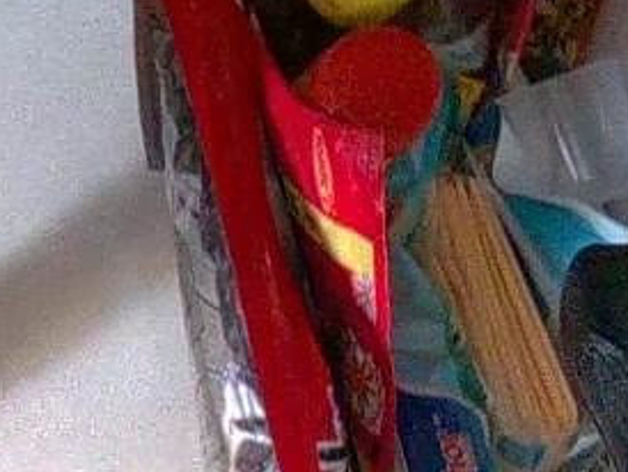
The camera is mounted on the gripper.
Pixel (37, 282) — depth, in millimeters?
538 mm
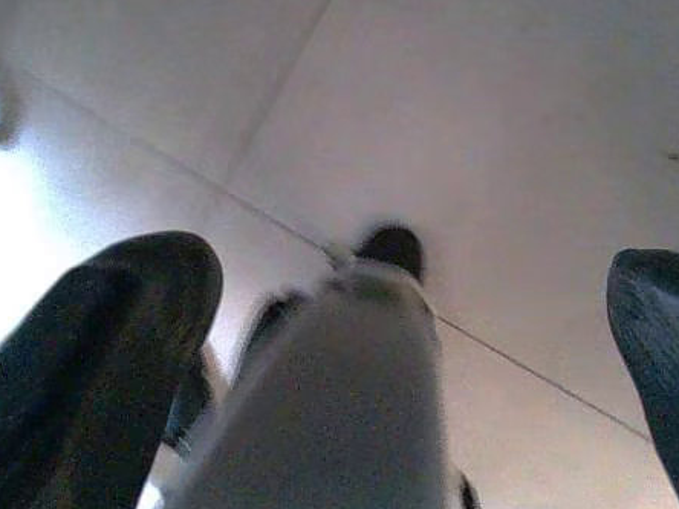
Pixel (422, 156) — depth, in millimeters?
600 mm
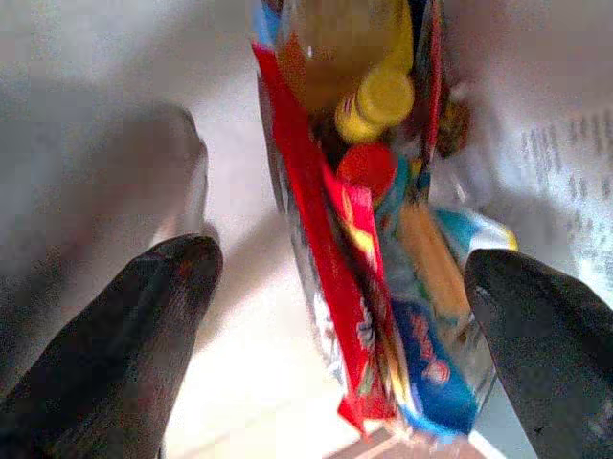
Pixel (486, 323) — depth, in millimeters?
93 mm
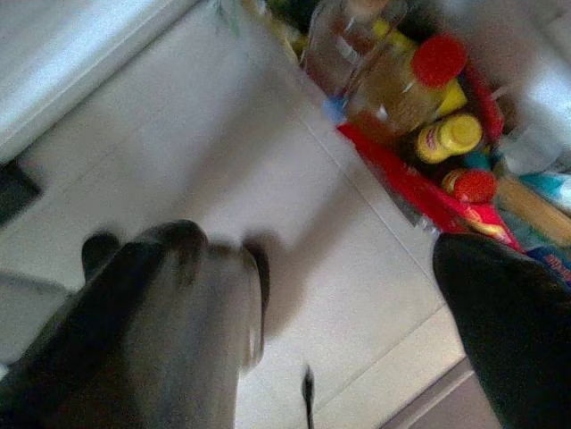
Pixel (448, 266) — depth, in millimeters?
93 mm
